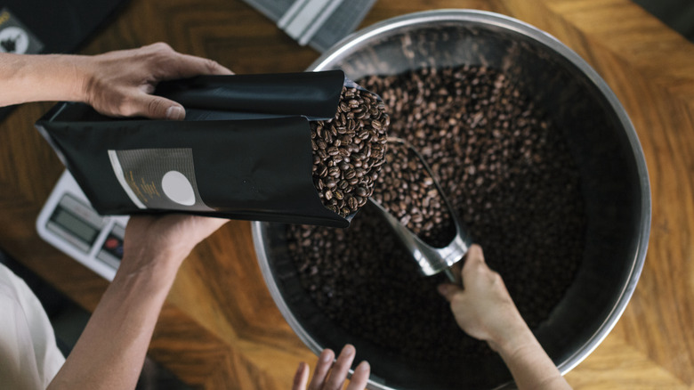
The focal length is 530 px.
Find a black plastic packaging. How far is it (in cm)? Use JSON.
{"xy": [206, 150], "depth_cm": 49.6}
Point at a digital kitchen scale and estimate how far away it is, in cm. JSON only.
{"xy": [82, 228], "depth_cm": 75.5}
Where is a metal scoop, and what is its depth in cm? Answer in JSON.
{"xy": [421, 247], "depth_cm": 64.3}
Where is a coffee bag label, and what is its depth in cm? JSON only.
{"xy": [158, 178], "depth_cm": 53.0}
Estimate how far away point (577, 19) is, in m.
0.748
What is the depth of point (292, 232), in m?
0.725
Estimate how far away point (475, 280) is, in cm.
67.4
